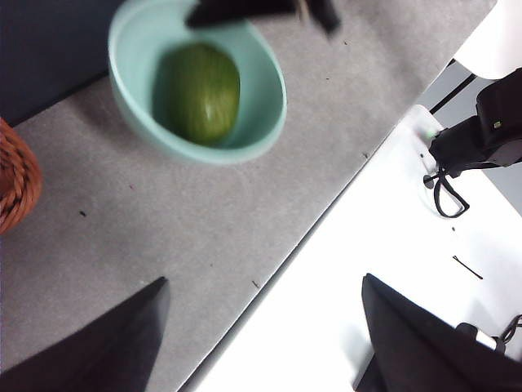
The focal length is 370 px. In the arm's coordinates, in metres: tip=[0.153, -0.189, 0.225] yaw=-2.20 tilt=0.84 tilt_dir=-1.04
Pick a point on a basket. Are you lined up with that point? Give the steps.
Basket: pixel (15, 175)
Where the gripper would land if it went straight down: (164, 324)
Error right in the image ≈ -0.111 m
Error up in the image ≈ 0.081 m
Image right, in the arm's axes = (cos(yaw), sin(yaw)) = (cos(-2.20), sin(-2.20)) = (-0.589, -0.808)
Image up, in the arm's axes = (-sin(yaw), cos(yaw)) = (0.808, -0.589)
Move = error right × image right + error up × image up = -0.111 × (-0.589, -0.808) + 0.081 × (0.808, -0.589) = (0.131, 0.042) m
Target = tip + move = (0.153, -0.189) + (0.131, 0.042) = (0.284, -0.147) m
Length of the move = √(0.131² + 0.042²) = 0.138 m
Lined up (within 0.02 m)? 0.138 ≥ 0.02, so no
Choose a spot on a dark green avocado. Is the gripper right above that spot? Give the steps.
Dark green avocado: pixel (200, 93)
Where the gripper would land if it went straight down: (164, 324)
Error right in the image ≈ -0.007 m (measured in the arm's xy plane; from this camera angle, the point appears right of the landing spot)
Error up in the image ≈ 0.154 m
Image right, in the arm's axes = (cos(yaw), sin(yaw)) = (cos(-2.20), sin(-2.20)) = (-0.589, -0.808)
Image up, in the arm's axes = (-sin(yaw), cos(yaw)) = (0.808, -0.589)
Move = error right × image right + error up × image up = -0.007 × (-0.589, -0.808) + 0.154 × (0.808, -0.589) = (0.129, -0.085) m
Target = tip + move = (0.153, -0.189) + (0.129, -0.085) = (0.282, -0.274) m
Length of the move = √(0.129² + (-0.085)²) = 0.154 m
Lined up (within 0.02 m)? 0.154 ≥ 0.02, so no
